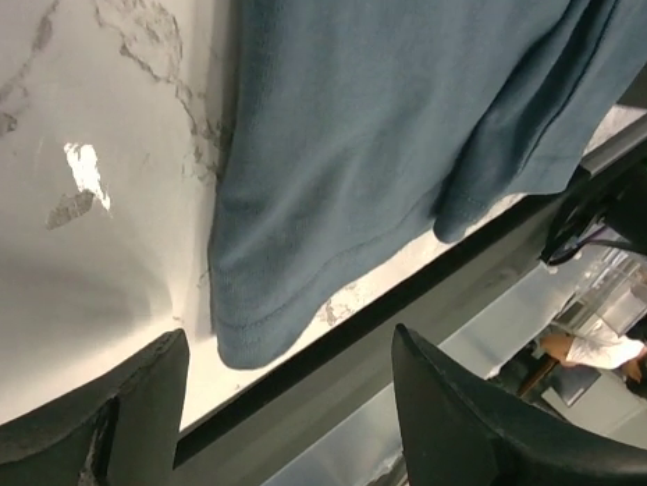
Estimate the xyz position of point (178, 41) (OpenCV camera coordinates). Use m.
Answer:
(-0.027, -0.037, 0.102)

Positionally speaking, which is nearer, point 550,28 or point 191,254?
point 191,254

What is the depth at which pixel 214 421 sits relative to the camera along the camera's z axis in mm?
242

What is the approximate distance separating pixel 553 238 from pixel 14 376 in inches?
16.07

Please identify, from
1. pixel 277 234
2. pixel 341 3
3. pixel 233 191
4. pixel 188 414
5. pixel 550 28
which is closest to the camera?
pixel 341 3

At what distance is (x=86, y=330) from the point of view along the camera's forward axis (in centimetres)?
13.6

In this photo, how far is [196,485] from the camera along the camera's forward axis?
0.26 metres

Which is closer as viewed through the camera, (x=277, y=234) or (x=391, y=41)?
(x=391, y=41)

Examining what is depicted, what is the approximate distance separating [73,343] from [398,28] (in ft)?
0.37

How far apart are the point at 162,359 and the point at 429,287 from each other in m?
0.23

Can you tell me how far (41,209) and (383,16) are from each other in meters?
0.09

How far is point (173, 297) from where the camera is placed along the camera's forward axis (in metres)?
0.15

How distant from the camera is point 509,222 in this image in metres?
0.36

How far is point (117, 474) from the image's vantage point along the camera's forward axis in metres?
0.09

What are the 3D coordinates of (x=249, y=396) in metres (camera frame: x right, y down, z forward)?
(-0.035, 0.072, 0.251)

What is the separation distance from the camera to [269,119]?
0.12 meters

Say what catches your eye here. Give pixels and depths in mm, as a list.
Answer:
- cloth (395, 103): 152 mm

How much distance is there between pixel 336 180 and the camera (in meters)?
0.16
